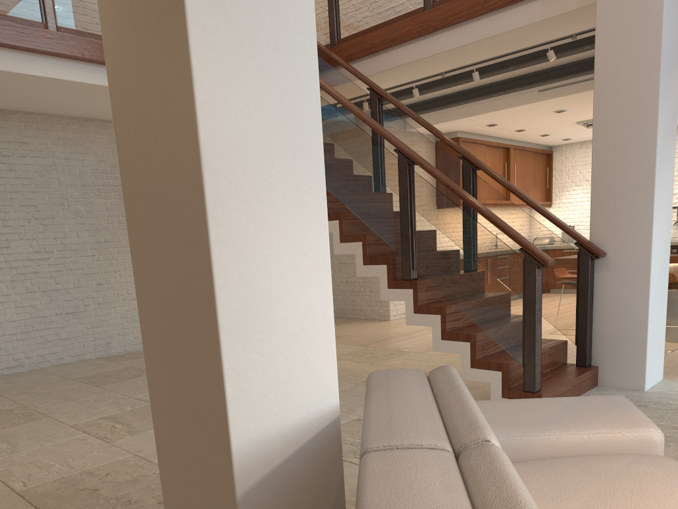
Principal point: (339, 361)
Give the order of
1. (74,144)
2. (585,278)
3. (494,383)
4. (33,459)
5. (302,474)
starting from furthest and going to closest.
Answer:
(74,144) > (585,278) > (494,383) > (33,459) > (302,474)

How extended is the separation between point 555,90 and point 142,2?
22.5 feet

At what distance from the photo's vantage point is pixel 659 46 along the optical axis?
3.89 m

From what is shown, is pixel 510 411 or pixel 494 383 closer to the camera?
pixel 510 411

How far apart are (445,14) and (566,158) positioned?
702 centimetres

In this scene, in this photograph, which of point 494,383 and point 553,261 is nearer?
point 553,261

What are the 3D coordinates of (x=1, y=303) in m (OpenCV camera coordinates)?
(-3.74, -0.65, 6.41)

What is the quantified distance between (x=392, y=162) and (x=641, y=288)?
6.81ft

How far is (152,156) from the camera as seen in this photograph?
162 cm

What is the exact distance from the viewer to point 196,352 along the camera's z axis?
65.3 inches

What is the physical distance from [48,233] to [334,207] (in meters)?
3.69

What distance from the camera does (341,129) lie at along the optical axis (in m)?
4.72

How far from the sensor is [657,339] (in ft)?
14.6

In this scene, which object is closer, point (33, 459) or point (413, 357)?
point (33, 459)

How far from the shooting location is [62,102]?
6109 millimetres

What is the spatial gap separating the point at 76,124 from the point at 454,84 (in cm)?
441

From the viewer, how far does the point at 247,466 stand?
5.51ft

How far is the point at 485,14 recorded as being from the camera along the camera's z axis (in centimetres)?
488

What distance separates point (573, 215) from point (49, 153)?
9153 millimetres

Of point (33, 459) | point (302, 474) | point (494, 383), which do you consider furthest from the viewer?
point (494, 383)

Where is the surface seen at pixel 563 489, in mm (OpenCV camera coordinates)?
(724, 410, 1864)

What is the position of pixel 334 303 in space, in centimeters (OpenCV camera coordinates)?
(-8, -99, 967)

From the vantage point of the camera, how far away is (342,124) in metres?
4.70
